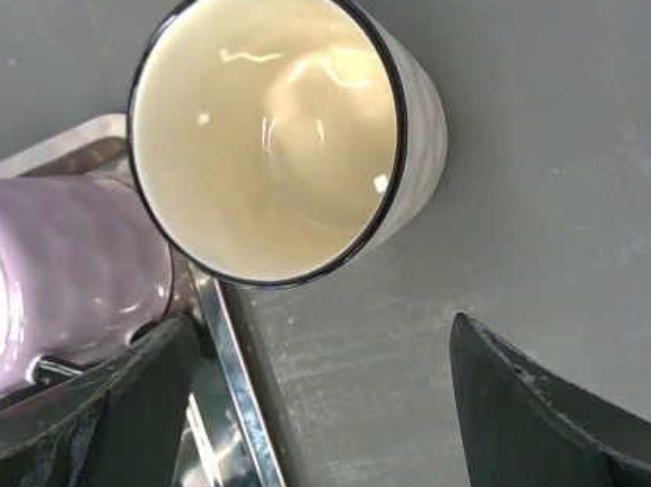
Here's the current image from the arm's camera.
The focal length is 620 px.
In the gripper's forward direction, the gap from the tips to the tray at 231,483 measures 2.4 cm.
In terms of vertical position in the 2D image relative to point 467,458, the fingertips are further up.
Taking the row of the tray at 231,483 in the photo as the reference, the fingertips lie above it.
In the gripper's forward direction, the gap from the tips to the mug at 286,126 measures 12.3 cm.
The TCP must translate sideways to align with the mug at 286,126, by 1.7 cm left.
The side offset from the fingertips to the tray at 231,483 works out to 4.8 cm left.
